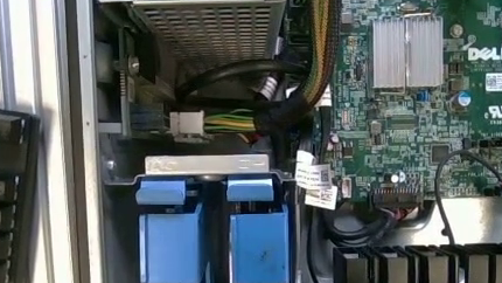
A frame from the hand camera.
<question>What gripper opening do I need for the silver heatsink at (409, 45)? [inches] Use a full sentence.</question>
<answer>To fit around the silver heatsink at (409, 45), the fingers should spread 1.7 inches.</answer>
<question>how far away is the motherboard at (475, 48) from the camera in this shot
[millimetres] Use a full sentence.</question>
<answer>The camera sees the motherboard at (475, 48) at a depth of 296 millimetres.</answer>
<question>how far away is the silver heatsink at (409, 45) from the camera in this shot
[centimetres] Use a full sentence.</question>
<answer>The camera sees the silver heatsink at (409, 45) at a depth of 28.9 centimetres.</answer>
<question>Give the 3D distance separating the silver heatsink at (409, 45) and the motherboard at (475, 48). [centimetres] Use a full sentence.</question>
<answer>The distance from the silver heatsink at (409, 45) to the motherboard at (475, 48) is 4.7 centimetres.</answer>
